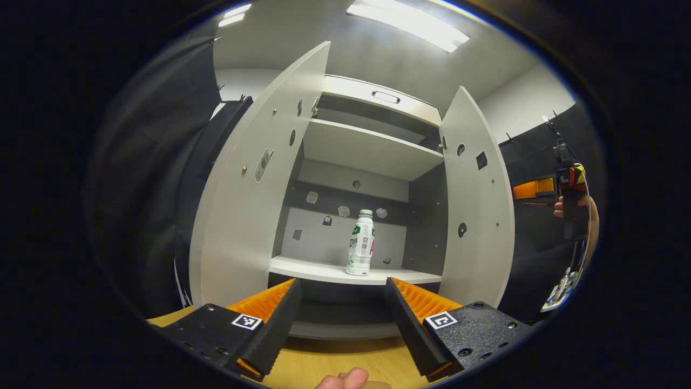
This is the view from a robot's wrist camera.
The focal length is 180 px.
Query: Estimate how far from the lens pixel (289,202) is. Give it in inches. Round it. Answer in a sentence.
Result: The distance from the camera to pixel (289,202) is 24 in.
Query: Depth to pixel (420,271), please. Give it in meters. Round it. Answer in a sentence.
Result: Relative to the camera, pixel (420,271) sits at a depth of 0.51 m.
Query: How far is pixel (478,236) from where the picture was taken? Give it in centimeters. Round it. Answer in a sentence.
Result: Pixel (478,236) sits 31 cm from the camera.
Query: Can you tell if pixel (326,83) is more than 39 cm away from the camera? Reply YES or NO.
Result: YES.
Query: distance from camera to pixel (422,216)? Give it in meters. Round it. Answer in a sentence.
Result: In this image, the depth of pixel (422,216) is roughly 0.60 m.
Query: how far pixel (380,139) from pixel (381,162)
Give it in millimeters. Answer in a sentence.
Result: The segment joining pixel (380,139) and pixel (381,162) has a length of 150 mm.
